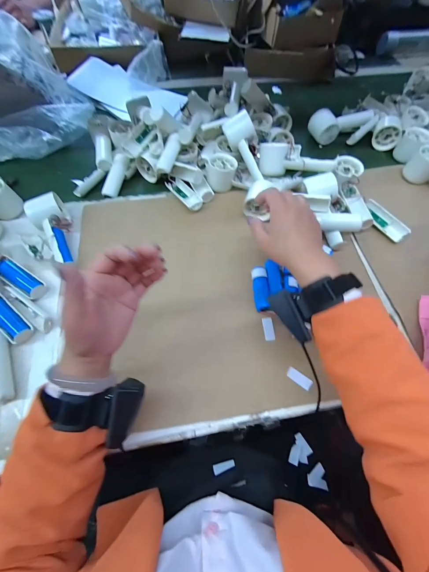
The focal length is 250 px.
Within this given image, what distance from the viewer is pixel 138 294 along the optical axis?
30.5cm

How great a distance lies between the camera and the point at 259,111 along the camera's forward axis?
22.52 inches

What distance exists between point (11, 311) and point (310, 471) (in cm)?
56.5

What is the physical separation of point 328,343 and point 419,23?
1148 millimetres

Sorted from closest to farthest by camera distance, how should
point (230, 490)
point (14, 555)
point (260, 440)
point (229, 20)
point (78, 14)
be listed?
point (14, 555)
point (230, 490)
point (260, 440)
point (229, 20)
point (78, 14)

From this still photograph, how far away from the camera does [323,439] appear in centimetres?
46.9

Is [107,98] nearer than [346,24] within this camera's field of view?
Yes

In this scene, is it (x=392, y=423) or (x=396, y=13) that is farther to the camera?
(x=396, y=13)

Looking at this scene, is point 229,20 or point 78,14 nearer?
point 229,20

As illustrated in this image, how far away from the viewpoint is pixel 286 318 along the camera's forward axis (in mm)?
311

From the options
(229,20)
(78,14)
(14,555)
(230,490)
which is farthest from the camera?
(78,14)

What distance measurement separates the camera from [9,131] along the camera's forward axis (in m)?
0.481

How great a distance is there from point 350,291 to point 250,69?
786 mm

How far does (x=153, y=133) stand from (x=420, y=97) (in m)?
0.723

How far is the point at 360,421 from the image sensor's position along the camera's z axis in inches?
10.23

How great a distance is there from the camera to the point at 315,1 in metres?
0.630

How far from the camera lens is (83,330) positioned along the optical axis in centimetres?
23.3

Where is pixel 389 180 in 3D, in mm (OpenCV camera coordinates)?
(392, -238, 557)

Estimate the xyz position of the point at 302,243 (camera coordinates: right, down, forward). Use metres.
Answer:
(0.108, -0.052, 0.302)

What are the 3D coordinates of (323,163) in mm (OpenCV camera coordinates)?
(203, -229, 464)

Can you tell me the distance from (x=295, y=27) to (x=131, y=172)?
1.990 feet

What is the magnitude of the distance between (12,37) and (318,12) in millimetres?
739

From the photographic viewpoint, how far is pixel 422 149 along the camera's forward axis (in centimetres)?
50.5
